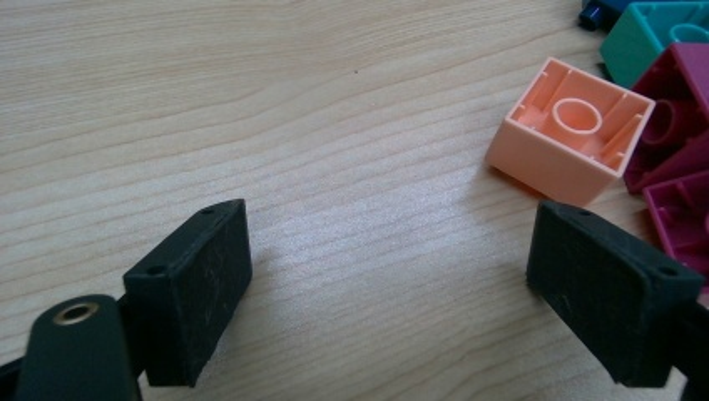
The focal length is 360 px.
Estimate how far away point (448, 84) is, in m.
0.138
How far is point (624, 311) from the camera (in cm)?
6.1
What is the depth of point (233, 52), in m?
0.146
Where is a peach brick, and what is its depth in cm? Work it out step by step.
Pixel: (569, 132)
Endpoints: (541, 191), (597, 77)
Size in the image = sqrt((597 - 541)**2 + (191 - 77)**2) = 127 px
True size ~ 3.6 cm
Depth = focal length * true size / size in the image = 360 * 3.6 / 127 = 10.2 cm
